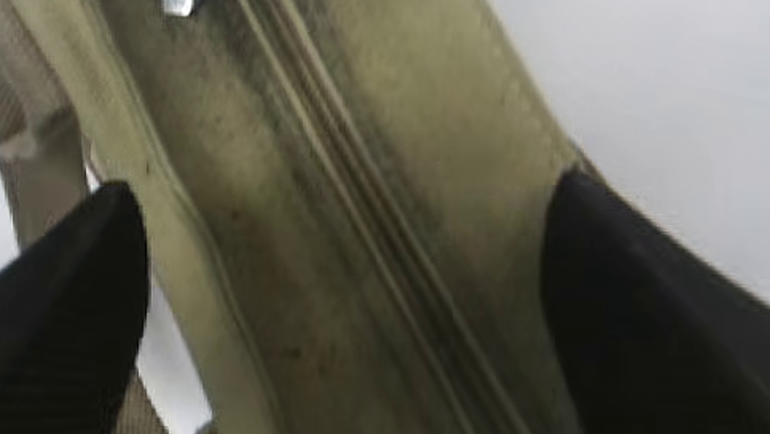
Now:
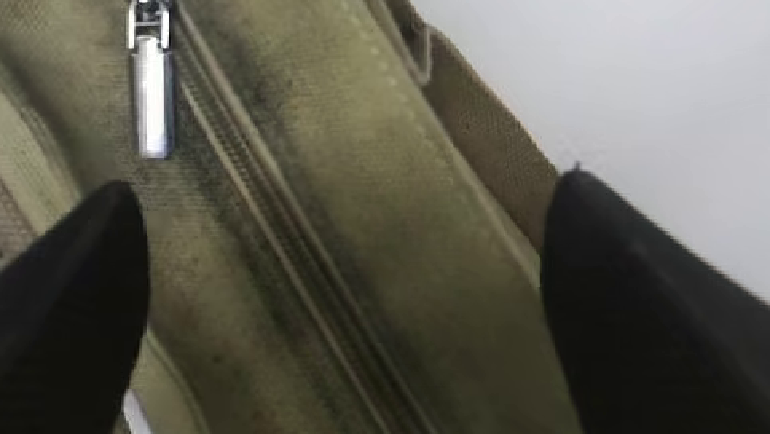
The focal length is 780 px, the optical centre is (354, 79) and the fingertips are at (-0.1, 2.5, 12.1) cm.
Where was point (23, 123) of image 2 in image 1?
out of view
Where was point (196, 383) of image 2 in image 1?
[217, 230]
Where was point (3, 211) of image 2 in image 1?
[25, 55]
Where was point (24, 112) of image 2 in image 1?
out of view
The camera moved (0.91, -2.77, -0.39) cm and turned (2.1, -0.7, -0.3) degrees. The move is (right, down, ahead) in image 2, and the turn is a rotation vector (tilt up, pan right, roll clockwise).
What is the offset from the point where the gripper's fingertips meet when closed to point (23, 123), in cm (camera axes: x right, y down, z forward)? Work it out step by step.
Same point in image 1: out of view, so can't triangulate
Depth: about 14.3 cm
Right of the camera = (x - centre x) * depth / focal length = (23 - 354) * 14.3 / 780 = -6.1 cm
Down from the camera = (y - centre y) * depth / focal length = (123 - 79) * 14.3 / 780 = 0.8 cm
Offset = (right, down, depth) - fingertips = (-6.1, 0.8, 14.3) - (-0.1, 2.5, 12.1) = (-6.0, -1.7, 2.2) cm
If I closed now, would that point be between the fingertips? no
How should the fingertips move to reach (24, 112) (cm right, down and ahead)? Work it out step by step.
Same point in image 1: out of view, so can't triangulate
Depth: about 14.4 cm
Right of the camera = (x - centre x) * depth / focal length = (24 - 354) * 14.4 / 780 = -6.1 cm
Down from the camera = (y - centre y) * depth / focal length = (112 - 79) * 14.4 / 780 = 0.6 cm
Offset = (right, down, depth) - fingertips = (-6.1, 0.6, 14.4) - (-0.1, 2.5, 12.1) = (-6.0, -1.9, 2.3) cm
If I closed now, would that point be between the fingertips? no
